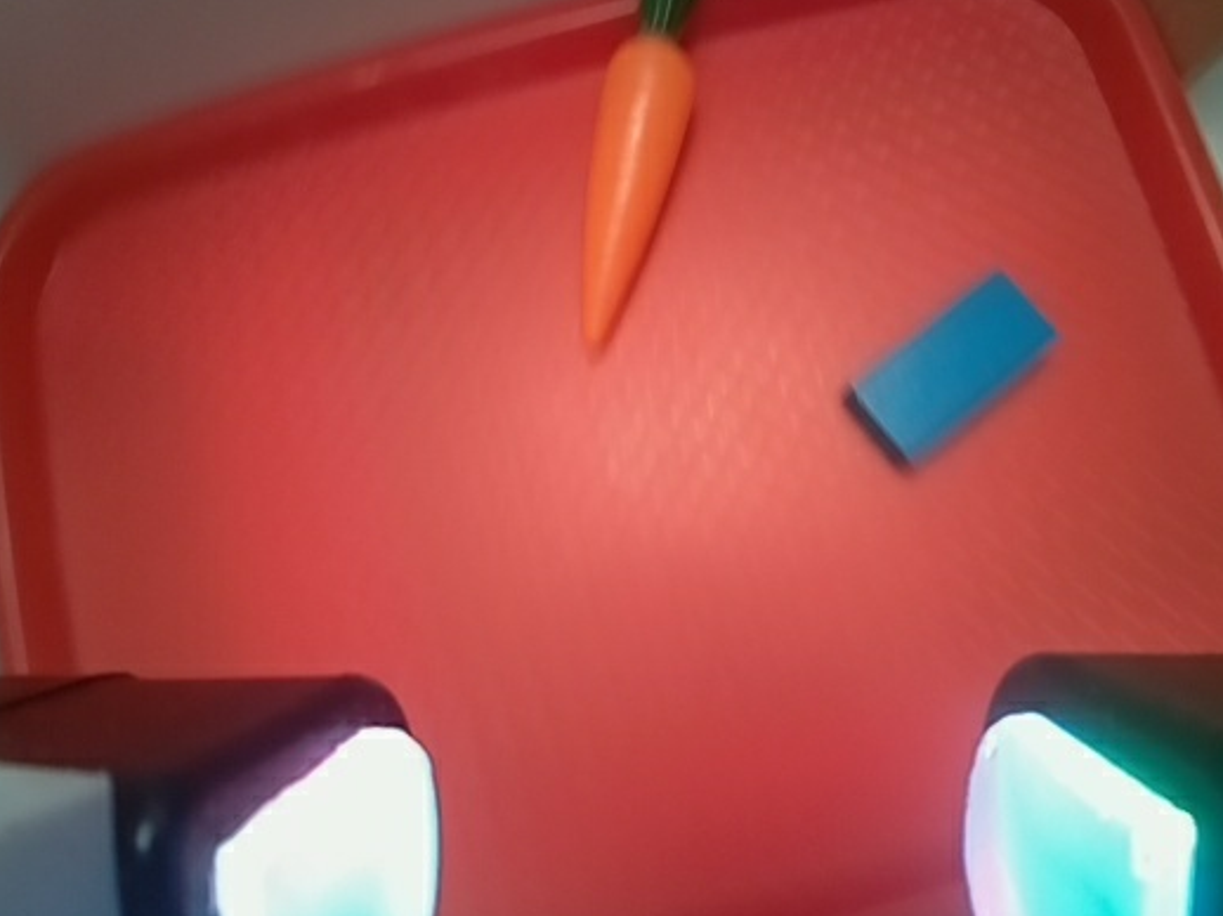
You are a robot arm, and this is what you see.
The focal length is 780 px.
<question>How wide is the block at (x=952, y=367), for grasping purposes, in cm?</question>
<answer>approximately 3.2 centimeters</answer>
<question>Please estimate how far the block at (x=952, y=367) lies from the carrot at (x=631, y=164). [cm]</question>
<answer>approximately 12.3 centimeters</answer>
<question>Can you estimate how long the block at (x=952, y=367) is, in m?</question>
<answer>approximately 0.066 meters</answer>
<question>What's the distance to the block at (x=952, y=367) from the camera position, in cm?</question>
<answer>approximately 24.6 centimeters</answer>
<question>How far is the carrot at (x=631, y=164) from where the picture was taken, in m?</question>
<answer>approximately 0.255 meters</answer>
